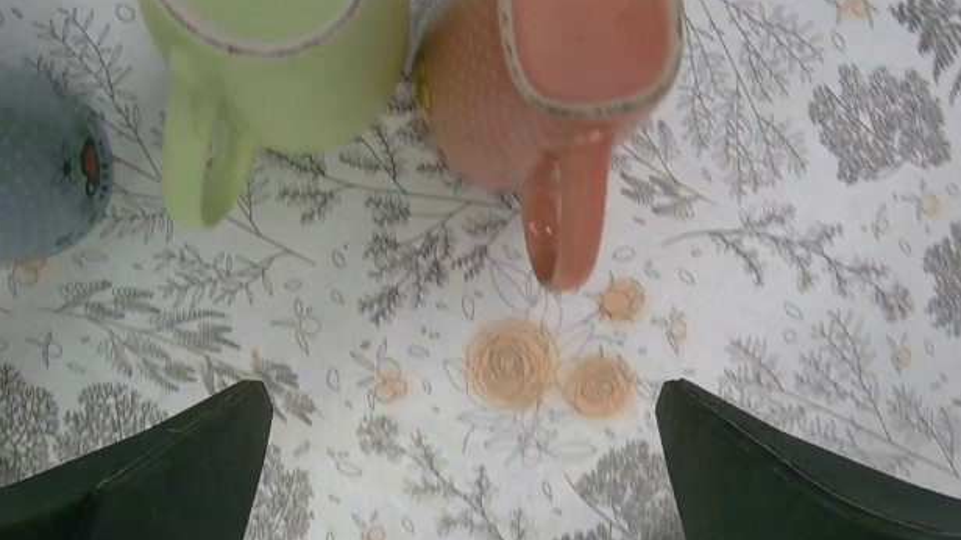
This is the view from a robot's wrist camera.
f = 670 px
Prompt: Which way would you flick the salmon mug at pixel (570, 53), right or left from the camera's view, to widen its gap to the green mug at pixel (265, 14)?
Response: Right.

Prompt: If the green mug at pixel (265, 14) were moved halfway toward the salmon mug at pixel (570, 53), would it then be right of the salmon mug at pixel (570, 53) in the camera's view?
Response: No.

